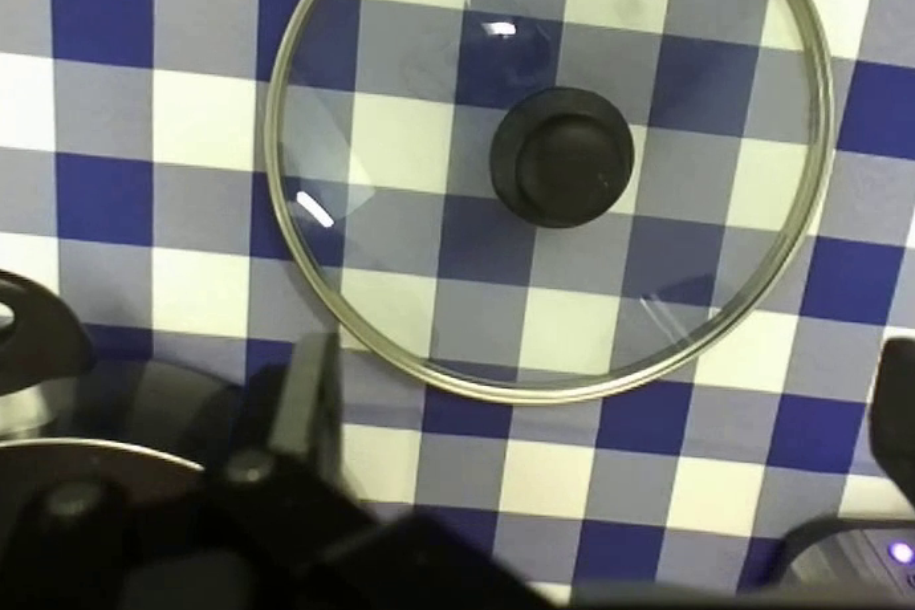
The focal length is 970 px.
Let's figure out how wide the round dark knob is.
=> Best guess: 5.7 cm.
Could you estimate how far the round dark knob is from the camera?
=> It's 38.6 cm away.
